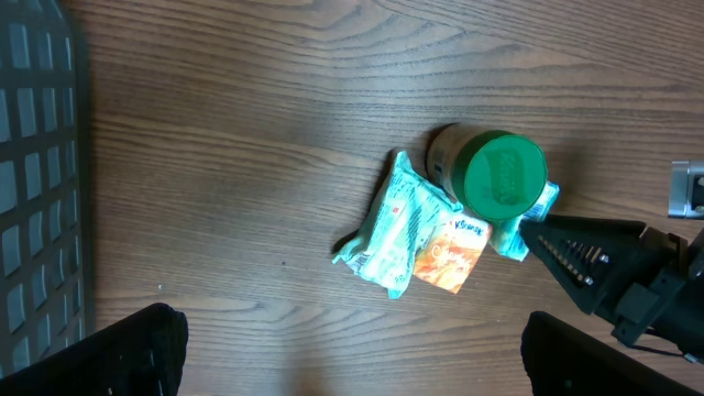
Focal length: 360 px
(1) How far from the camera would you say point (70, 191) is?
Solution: roughly 25.2cm
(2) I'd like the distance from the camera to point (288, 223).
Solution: roughly 33.6cm
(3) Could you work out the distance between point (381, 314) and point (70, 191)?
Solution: roughly 29.2cm
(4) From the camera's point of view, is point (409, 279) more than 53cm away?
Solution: no
